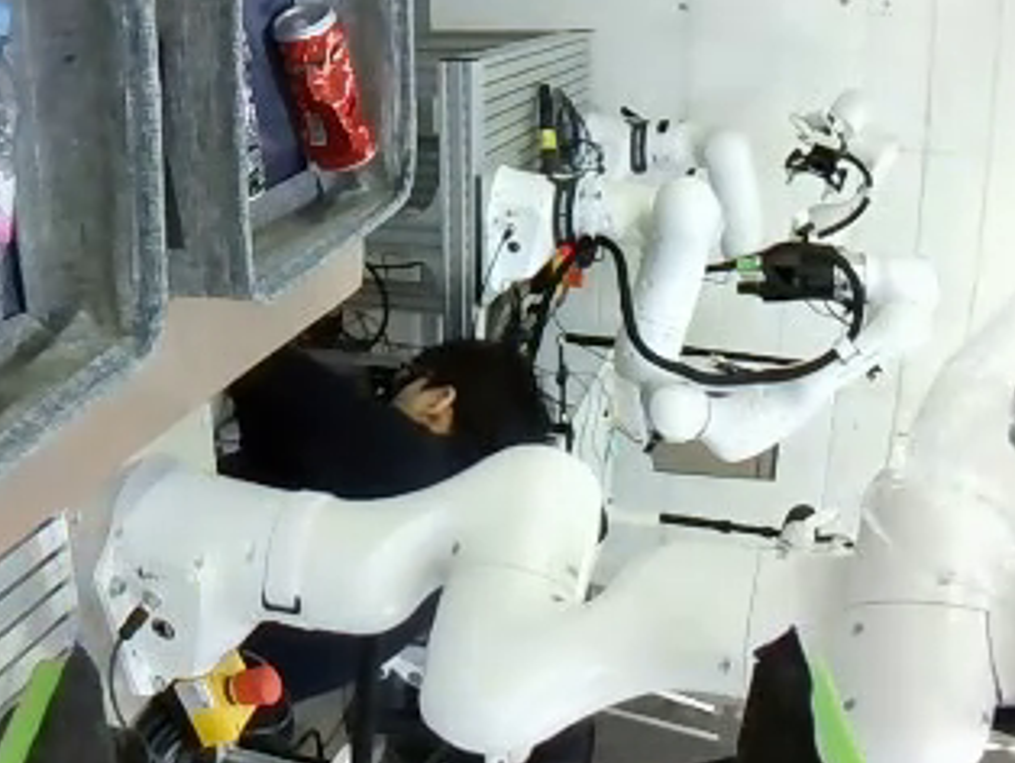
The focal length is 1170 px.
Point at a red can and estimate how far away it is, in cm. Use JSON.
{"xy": [308, 37], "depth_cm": 82.9}
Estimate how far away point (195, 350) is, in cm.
81.3
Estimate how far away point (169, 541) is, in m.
0.956
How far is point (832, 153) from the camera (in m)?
2.580
